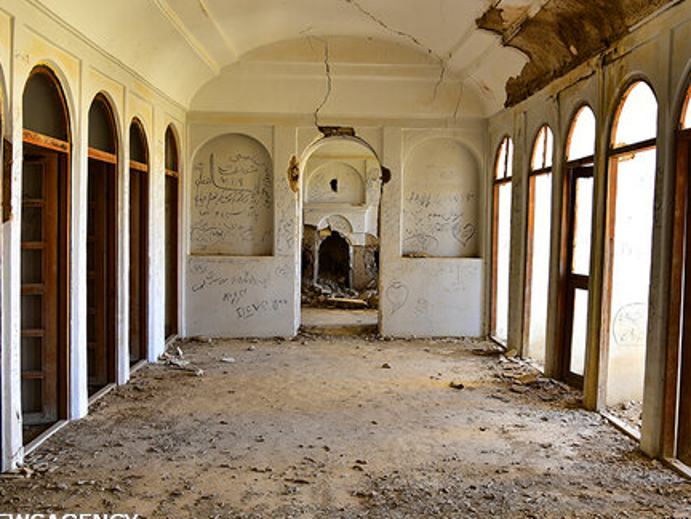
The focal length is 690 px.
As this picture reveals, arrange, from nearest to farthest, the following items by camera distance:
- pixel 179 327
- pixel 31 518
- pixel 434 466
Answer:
pixel 31 518 < pixel 434 466 < pixel 179 327

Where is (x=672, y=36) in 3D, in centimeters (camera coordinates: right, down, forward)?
(251, -171, 533)

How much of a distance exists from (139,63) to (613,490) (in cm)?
641

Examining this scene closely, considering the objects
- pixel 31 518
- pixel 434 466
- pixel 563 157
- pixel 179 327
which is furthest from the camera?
pixel 179 327

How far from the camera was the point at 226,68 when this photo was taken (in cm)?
1063

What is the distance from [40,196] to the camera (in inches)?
242

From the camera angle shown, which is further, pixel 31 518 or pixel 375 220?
pixel 375 220

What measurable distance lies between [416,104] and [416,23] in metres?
1.85

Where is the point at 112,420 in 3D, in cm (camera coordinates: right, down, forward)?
(-216, 149, 634)

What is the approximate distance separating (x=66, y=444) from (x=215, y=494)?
1.68 m

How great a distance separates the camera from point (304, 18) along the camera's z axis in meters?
9.28

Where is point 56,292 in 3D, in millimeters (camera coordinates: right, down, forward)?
(-2528, 287, 5985)

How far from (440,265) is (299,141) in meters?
2.99

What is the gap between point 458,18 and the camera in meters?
8.48

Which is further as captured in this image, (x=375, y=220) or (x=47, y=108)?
(x=375, y=220)

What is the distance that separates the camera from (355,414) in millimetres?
6719

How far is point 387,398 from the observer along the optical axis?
7373 millimetres

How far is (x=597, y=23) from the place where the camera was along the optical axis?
6.50m

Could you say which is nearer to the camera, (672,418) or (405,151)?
(672,418)

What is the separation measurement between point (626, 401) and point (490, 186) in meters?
4.88

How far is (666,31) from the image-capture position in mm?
5418

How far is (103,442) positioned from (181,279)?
5170 millimetres

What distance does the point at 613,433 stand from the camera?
6.12m
